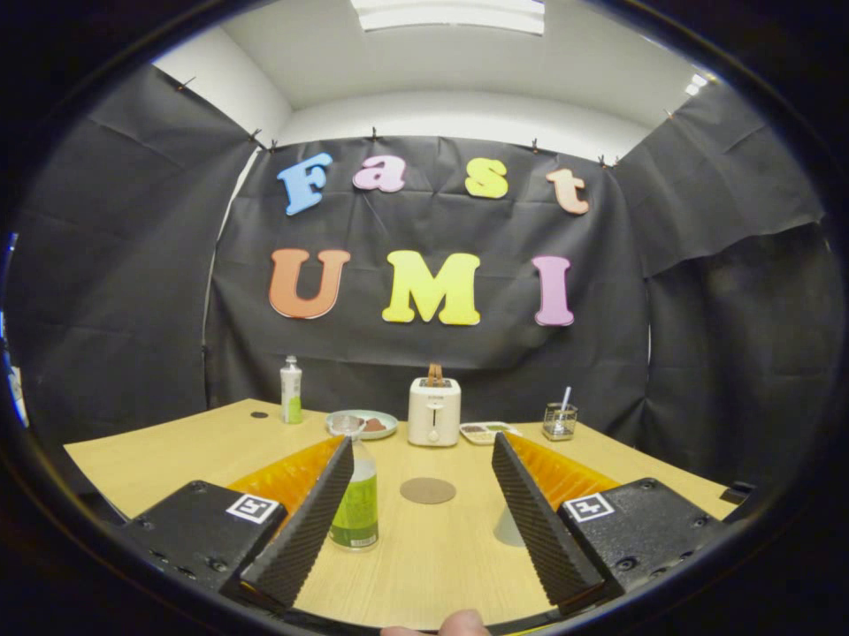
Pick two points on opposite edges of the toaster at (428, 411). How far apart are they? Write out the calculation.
Actual span ≈ 11.7 cm
Edges: (409, 410), (460, 413)
Span in the image = √((460 − 409)² + (413 − 410)²) = 51 px
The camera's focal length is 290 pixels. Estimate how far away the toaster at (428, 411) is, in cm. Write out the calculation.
Depth = focal length × actual span / span in the image = 290 × 11.7 / 51 = 66.5 cm
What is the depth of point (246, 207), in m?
0.906
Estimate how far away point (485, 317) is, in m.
0.942
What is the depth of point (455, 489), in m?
0.393
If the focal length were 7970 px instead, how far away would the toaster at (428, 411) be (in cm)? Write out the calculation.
Depth = focal length × actual span / span in the image = 7970 × 11.7 / 51 = 1828.4 cm
